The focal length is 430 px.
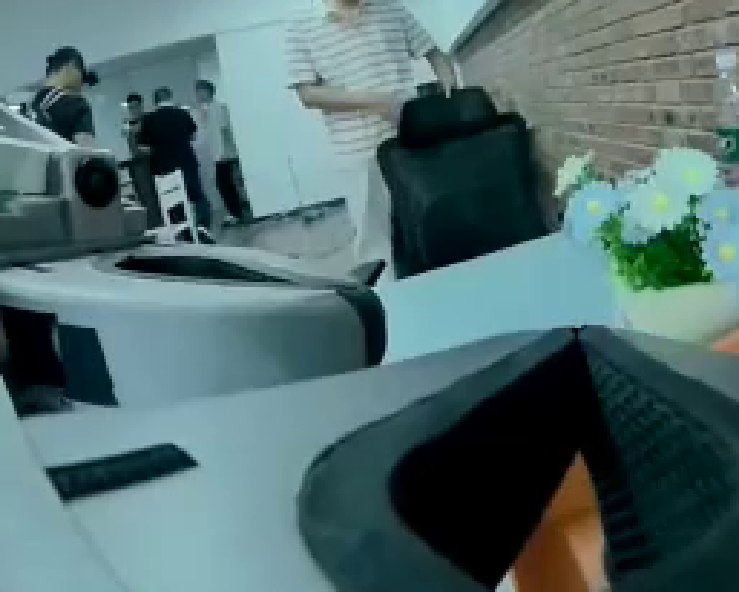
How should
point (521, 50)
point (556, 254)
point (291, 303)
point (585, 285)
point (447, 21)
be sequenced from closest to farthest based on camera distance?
point (291, 303), point (585, 285), point (556, 254), point (521, 50), point (447, 21)

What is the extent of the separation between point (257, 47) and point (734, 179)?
4760mm

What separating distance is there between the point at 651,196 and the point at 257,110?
4.85m

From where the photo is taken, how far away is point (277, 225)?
16.521 feet

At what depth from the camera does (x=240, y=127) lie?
4620 mm

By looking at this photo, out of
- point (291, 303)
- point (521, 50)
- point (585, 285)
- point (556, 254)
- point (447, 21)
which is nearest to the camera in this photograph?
point (291, 303)

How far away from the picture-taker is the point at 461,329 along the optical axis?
0.51 meters

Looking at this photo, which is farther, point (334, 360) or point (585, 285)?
point (585, 285)

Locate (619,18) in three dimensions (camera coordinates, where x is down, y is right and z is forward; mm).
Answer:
(-691, 598, 823)

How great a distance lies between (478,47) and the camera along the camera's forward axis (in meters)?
2.80

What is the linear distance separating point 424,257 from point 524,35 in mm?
1172

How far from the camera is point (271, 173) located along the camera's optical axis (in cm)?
479.5

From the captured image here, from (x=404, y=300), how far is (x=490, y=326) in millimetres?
166

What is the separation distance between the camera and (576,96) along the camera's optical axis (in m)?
1.30

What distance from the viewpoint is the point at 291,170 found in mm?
4772

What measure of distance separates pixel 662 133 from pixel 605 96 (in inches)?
12.50

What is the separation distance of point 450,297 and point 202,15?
4826 millimetres

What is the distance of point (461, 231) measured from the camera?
137.6cm

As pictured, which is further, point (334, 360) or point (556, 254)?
point (556, 254)

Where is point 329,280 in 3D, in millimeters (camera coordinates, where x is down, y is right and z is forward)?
(-4, -10, 119)

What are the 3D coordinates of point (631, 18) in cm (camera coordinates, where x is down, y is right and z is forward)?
(-65.8, 59.9, 77.4)

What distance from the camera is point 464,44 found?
3152 mm
